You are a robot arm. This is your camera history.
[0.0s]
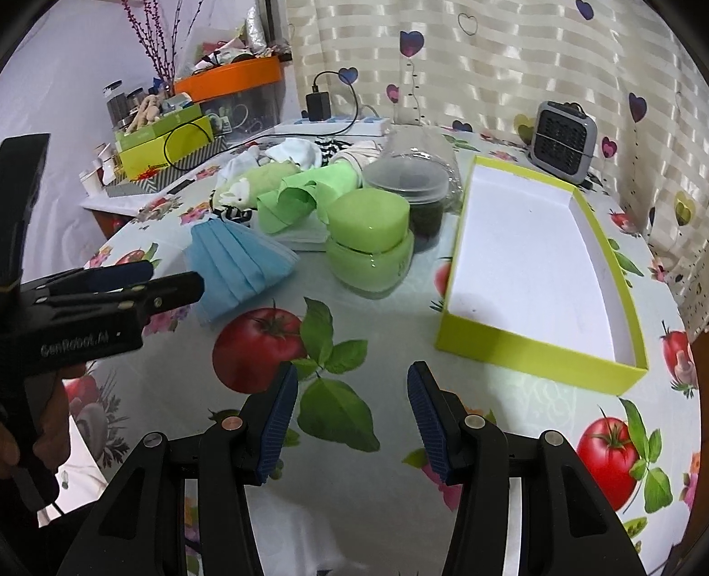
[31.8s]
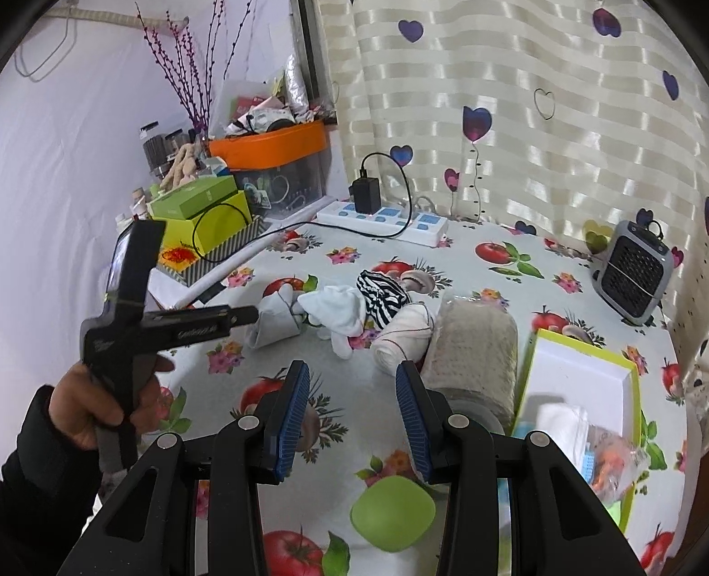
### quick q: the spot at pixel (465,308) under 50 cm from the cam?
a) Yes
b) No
a)

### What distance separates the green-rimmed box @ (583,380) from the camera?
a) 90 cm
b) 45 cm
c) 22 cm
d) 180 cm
c)

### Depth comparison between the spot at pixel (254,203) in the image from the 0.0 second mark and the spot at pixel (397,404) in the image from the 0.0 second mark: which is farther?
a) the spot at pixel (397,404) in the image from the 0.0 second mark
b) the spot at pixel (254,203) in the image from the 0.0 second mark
b)

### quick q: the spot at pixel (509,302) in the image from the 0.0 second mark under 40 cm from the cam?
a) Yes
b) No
a)

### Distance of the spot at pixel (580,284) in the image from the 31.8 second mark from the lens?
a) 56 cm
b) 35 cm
b)

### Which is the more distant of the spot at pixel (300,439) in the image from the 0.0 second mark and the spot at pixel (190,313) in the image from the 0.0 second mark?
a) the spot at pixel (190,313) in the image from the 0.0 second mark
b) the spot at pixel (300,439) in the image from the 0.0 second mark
a)

